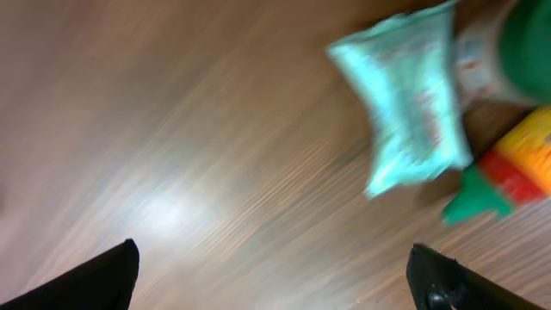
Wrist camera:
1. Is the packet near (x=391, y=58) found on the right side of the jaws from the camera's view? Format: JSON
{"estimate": true}
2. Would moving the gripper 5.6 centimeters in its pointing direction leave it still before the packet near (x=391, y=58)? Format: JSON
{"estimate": true}
